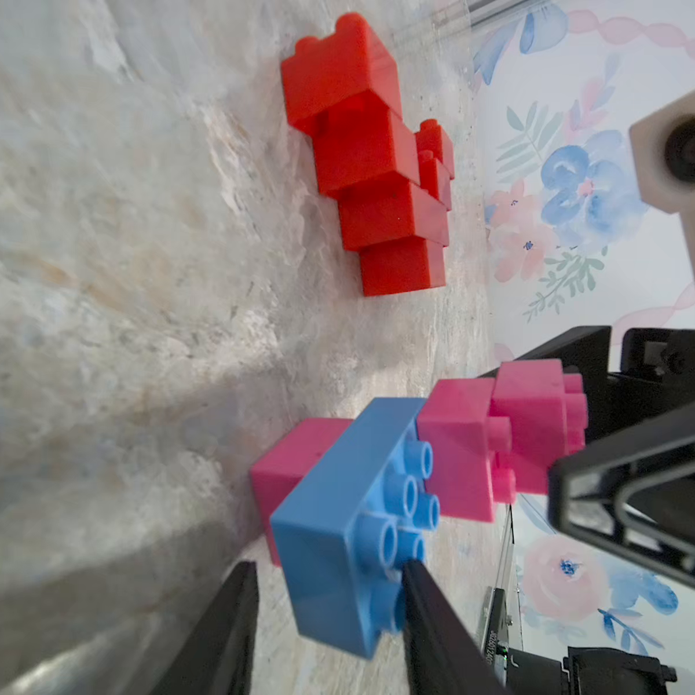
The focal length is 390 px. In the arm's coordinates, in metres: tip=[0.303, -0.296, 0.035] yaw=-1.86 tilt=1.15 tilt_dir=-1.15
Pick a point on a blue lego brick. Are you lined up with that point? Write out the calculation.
Blue lego brick: pixel (341, 542)
Spot straight below the gripper: (253, 557)
Offset right in the picture ≈ -0.018 m, ignoring height (the point only appears right of the landing spot because of the viewpoint)
Offset up in the picture ≈ 0.012 m
Picture right, in the arm's axes = (cos(yaw), sin(yaw)) = (cos(-1.86), sin(-1.86)) = (-0.285, -0.958)
Picture up, in the arm's axes = (-sin(yaw), cos(yaw)) = (0.958, -0.285)
Move = offset right × picture right + offset up × picture up = -0.018 × (-0.285, -0.958) + 0.012 × (0.958, -0.285) = (0.017, 0.014) m
New position = tip + move = (0.303, -0.296) + (0.017, 0.014) = (0.320, -0.282) m
Length of the move = √(0.017² + 0.014²) = 0.022 m
Lined up (within 0.02 m)? 0.022 ≥ 0.02, so no
